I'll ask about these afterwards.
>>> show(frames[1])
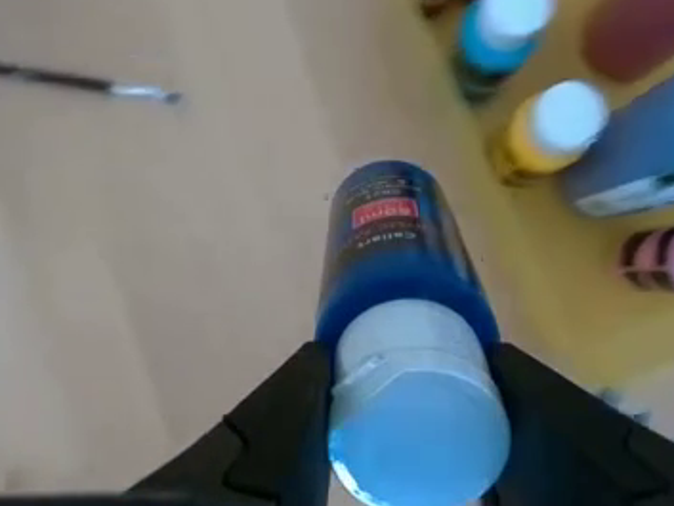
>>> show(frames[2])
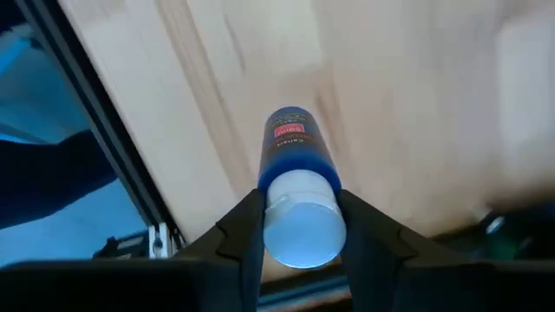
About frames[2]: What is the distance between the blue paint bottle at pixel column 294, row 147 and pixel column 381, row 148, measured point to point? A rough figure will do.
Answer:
Looks like 18 centimeters.
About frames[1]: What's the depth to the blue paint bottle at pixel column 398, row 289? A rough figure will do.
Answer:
Somewhere near 11 centimeters.
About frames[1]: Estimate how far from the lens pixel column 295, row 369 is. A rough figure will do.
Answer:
I'd say 9 centimeters.
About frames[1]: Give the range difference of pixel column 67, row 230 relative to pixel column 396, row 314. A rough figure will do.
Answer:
The gap is 25 centimeters.
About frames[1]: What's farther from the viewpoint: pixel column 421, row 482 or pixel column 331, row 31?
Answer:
Looks like pixel column 331, row 31.
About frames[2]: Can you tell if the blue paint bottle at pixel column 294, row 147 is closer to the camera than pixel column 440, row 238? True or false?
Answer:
True
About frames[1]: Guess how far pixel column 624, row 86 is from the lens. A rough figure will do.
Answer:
Approximately 34 centimeters.
